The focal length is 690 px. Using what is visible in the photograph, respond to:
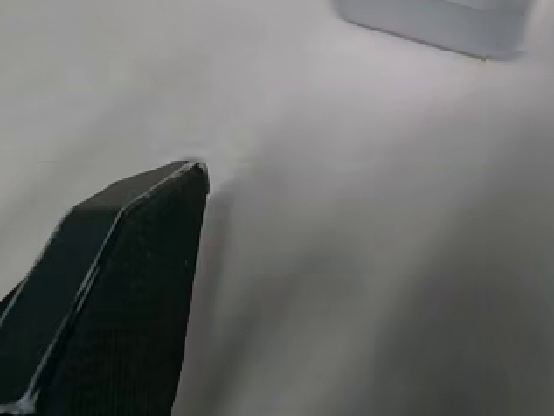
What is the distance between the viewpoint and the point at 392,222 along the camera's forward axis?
0.12 m

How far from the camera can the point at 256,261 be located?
117mm

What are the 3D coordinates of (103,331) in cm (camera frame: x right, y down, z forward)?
(-1.6, 1.2, 7.0)

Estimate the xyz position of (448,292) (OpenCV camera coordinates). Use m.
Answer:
(0.028, 0.014, 0.111)

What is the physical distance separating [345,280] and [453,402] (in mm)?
25

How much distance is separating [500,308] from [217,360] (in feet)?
0.15

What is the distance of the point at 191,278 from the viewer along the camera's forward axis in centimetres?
9.4

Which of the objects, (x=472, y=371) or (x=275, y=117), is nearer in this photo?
(x=472, y=371)

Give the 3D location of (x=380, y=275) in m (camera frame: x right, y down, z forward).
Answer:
(0.017, 0.011, 0.114)

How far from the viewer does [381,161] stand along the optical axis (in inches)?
4.96

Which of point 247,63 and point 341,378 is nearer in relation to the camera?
point 341,378

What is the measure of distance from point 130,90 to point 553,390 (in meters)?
0.10

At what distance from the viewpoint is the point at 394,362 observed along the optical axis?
10.6 centimetres

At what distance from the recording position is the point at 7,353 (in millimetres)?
65

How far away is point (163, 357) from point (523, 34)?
0.304 ft

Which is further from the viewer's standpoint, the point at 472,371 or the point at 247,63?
the point at 247,63

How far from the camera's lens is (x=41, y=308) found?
68 millimetres

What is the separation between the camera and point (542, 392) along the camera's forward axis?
0.10m

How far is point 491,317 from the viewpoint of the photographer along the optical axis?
0.354ft

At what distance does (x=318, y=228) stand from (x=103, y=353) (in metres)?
0.06
